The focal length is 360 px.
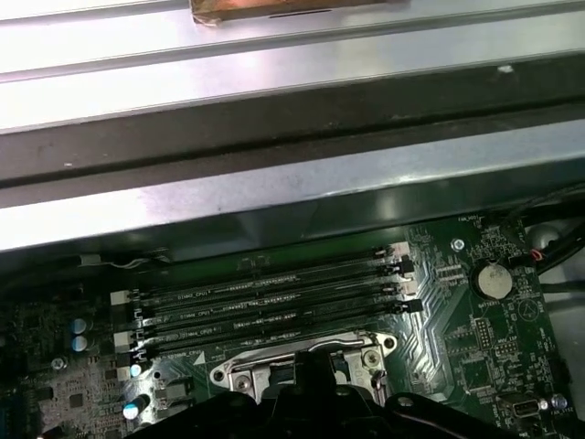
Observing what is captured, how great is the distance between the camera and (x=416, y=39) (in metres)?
0.256

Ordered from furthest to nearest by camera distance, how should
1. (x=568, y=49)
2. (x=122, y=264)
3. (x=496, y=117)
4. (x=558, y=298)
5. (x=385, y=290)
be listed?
(x=568, y=49) → (x=558, y=298) → (x=385, y=290) → (x=122, y=264) → (x=496, y=117)

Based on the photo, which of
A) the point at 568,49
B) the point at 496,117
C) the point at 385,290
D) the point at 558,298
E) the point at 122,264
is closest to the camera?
the point at 496,117

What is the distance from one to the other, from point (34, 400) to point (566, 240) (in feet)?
1.044

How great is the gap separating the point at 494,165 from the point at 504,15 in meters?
0.274

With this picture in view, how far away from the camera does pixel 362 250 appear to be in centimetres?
20.6

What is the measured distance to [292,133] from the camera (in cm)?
5.9

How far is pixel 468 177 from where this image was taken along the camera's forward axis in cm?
6.4

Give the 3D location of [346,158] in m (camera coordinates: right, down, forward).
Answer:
(0.009, -0.011, 0.060)

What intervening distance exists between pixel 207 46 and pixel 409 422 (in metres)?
0.247

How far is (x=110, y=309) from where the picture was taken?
19.2 cm

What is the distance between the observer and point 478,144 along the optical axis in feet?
0.203

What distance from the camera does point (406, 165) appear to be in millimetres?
61

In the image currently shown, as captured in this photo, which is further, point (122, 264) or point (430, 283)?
point (430, 283)

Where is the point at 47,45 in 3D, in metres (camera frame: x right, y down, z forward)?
(-0.163, -0.119, 0.241)

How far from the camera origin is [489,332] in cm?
20.4

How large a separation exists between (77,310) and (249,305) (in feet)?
0.307

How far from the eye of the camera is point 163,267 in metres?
0.198

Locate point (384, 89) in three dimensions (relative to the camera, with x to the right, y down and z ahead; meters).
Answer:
(0.016, -0.023, 0.061)

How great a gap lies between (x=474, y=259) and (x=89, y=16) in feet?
0.971

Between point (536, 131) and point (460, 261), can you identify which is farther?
point (460, 261)
